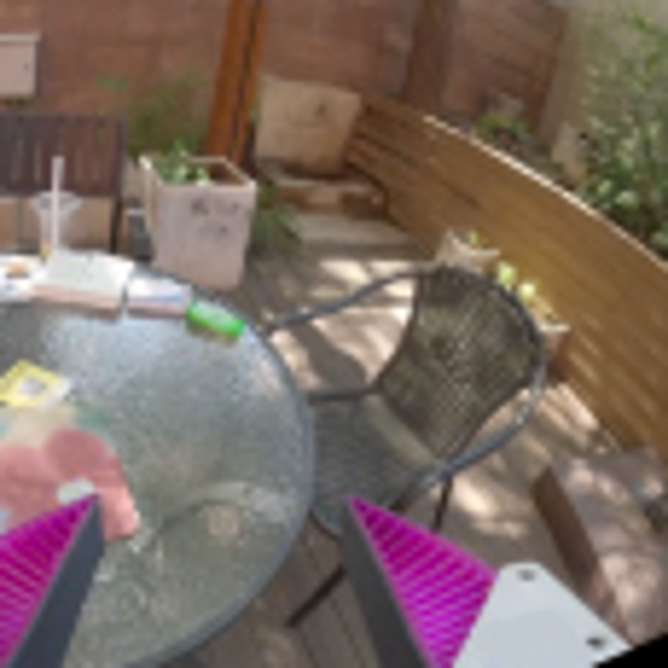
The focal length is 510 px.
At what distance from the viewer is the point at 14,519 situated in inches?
16.52

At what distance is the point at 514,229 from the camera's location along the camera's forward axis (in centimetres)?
280.0

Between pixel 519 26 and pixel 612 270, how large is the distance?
3512mm

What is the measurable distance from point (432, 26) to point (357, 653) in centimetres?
369.0

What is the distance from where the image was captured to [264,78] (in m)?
3.40

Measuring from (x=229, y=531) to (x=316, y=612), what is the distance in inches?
33.14

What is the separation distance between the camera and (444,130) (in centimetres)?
311.0

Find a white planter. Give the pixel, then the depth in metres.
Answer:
(194, 217), 1.992 metres

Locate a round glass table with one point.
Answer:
(258, 473)

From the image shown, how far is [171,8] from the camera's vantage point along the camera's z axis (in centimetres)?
288.7

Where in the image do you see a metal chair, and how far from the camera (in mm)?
(455, 357), 1235 mm

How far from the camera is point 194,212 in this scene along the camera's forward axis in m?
1.98

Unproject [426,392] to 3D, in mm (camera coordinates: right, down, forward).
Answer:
(242, 147, 1285)

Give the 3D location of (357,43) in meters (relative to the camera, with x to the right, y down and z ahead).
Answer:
(0.297, -2.323, 3.649)

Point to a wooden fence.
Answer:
(607, 281)

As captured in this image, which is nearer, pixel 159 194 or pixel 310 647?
pixel 310 647

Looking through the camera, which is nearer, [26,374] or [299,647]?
[26,374]

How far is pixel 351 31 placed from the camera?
3572 millimetres

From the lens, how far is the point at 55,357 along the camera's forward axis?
63.4 cm

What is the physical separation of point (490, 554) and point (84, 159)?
1.79 m

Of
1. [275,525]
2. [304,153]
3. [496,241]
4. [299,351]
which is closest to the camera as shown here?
[275,525]
